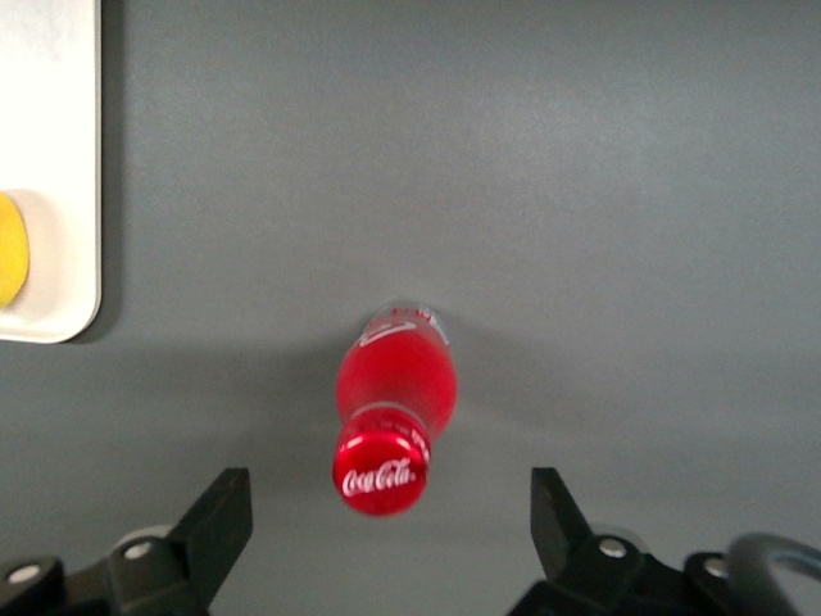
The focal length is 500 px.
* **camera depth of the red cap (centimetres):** 13.1
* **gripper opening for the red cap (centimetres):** 2.5
